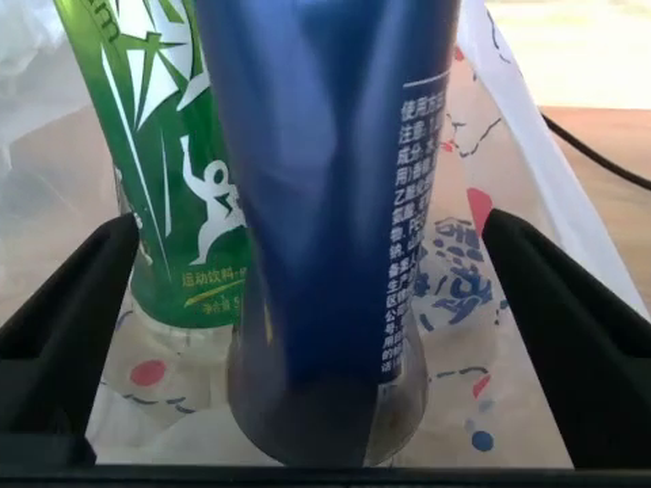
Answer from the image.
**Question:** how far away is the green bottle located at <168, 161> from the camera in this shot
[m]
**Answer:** 0.139 m.

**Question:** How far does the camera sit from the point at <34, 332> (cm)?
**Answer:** 7.6 cm.

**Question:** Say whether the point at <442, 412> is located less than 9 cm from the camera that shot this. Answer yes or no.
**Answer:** No.

